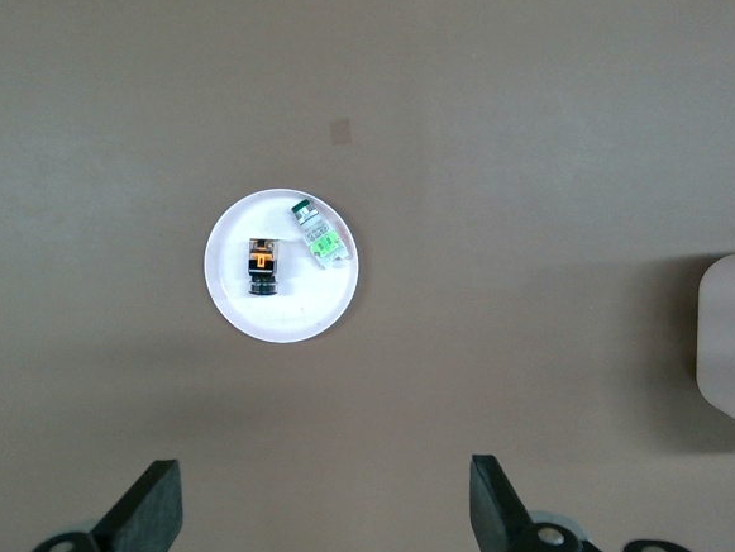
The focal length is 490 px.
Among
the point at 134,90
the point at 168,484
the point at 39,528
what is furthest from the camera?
the point at 39,528

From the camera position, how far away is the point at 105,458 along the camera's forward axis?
62.0 centimetres

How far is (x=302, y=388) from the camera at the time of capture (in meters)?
0.62

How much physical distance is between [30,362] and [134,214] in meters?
0.23

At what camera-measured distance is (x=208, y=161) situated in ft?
1.94

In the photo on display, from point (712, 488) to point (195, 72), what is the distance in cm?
84.0

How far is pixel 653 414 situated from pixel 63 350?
29.81 inches

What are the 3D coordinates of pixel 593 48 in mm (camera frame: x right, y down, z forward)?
(270, -271, 589)

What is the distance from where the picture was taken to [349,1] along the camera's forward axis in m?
0.58

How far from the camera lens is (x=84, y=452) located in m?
0.62

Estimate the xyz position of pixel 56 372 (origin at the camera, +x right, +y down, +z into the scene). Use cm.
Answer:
(-39.5, 12.3, 60.9)

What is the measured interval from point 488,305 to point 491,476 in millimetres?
496

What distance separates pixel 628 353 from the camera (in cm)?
62.3

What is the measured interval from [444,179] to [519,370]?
258 millimetres

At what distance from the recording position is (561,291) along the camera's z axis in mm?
614

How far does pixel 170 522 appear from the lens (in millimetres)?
141

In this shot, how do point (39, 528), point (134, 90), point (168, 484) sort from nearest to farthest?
point (168, 484)
point (134, 90)
point (39, 528)

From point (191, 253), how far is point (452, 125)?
1.160 feet

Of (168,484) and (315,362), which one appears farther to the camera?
(315,362)

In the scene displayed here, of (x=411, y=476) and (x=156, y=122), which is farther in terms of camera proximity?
(x=411, y=476)

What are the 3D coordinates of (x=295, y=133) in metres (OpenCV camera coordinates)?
(-0.087, -0.171, 0.590)

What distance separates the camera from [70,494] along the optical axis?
2.045ft

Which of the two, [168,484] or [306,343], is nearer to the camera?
[168,484]
